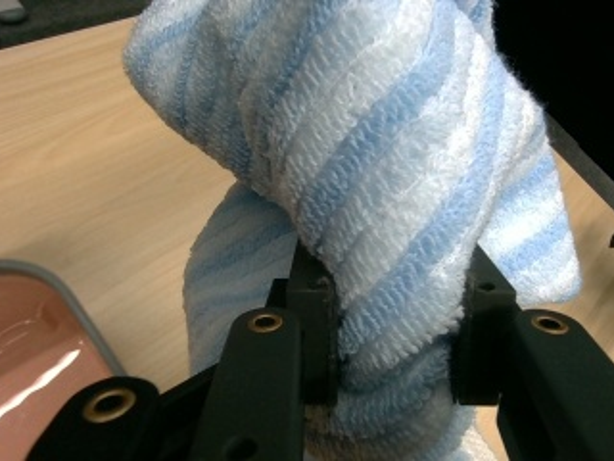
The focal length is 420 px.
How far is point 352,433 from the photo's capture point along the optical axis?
3.23 inches

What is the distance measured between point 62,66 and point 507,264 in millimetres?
421

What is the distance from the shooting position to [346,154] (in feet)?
0.248

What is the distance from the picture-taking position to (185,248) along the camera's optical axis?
1.108 feet

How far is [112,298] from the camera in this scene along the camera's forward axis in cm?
31.0

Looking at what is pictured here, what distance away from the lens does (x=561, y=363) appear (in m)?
0.059

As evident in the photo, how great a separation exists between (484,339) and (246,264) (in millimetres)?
66

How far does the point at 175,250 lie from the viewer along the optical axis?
33.6 centimetres

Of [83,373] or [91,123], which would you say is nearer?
[83,373]

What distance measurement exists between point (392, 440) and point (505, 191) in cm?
6.1

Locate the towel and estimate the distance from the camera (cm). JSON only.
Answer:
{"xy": [390, 173], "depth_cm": 7.4}

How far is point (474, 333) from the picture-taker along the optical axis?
0.243 ft

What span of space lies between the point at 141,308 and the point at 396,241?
10.96 inches

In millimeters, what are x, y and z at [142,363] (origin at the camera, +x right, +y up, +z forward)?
(-112, -92, 296)

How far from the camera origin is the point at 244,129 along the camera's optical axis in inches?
3.58

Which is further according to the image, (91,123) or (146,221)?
(91,123)

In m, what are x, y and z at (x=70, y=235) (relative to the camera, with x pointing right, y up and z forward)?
(-0.175, -0.004, 0.323)

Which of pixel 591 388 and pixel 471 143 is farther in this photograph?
pixel 471 143
